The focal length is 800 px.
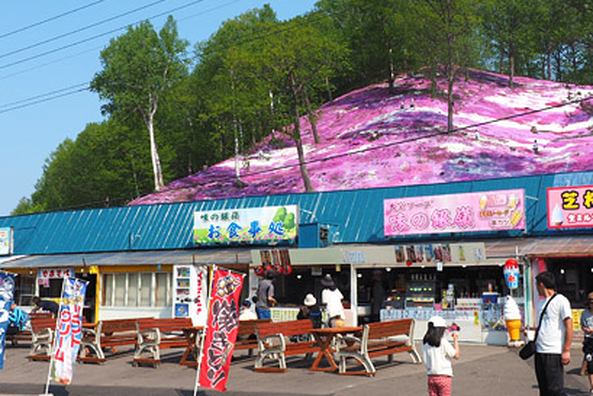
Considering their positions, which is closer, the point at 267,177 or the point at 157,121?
the point at 267,177

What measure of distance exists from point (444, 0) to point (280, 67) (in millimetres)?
14430

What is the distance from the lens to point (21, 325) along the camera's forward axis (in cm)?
2884

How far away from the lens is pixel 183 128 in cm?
7729

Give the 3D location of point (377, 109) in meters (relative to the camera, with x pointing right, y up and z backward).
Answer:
(7.34, 7.99, -71.57)

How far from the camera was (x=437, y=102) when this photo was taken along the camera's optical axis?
69.5 m

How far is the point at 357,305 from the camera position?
998 inches

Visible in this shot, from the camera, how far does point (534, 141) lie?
2402 inches

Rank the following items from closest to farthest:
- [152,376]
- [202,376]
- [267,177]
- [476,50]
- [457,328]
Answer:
1. [202,376]
2. [152,376]
3. [457,328]
4. [267,177]
5. [476,50]

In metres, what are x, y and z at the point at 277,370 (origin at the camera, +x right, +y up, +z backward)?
(-0.39, -3.60, -16.81)

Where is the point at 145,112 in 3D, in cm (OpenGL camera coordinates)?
(-1290, 736, -6885)

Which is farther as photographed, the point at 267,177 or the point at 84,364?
the point at 267,177

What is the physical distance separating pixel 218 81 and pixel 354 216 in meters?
41.6

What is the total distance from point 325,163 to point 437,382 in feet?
162

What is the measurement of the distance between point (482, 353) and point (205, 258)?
10948mm

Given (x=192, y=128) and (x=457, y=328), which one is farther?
(x=192, y=128)

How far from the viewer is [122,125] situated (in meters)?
72.1

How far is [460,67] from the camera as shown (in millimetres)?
77455

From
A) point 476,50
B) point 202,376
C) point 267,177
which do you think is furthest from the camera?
point 476,50

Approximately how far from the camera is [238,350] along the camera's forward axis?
68.7 ft

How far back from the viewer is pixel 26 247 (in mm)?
35080

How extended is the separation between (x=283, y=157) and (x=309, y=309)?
43773 mm

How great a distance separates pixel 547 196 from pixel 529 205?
0.94 m
